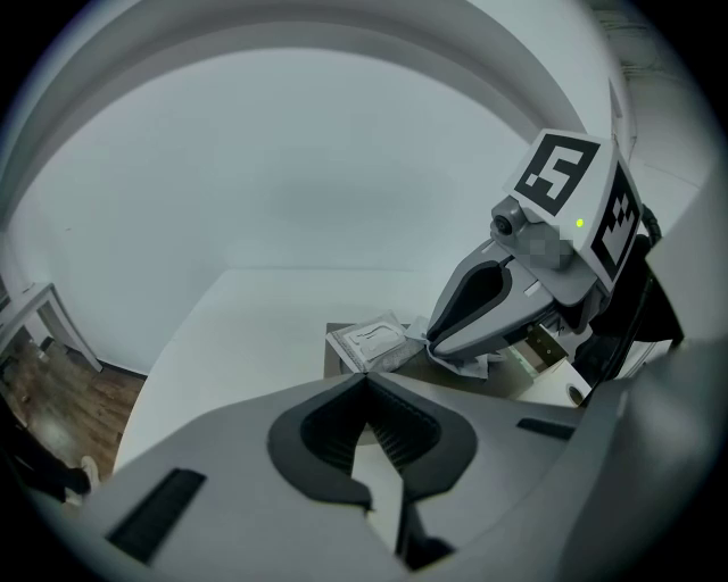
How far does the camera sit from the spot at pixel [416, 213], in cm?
about 43.9 centimetres
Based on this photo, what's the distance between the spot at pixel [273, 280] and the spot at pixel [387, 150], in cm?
about 41.6 centimetres
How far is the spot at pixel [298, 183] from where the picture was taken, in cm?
about 34.4 centimetres
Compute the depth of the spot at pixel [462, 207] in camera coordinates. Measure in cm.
about 45.5 centimetres
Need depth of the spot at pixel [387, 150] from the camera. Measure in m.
about 0.342 metres
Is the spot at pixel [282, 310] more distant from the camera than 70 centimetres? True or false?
false
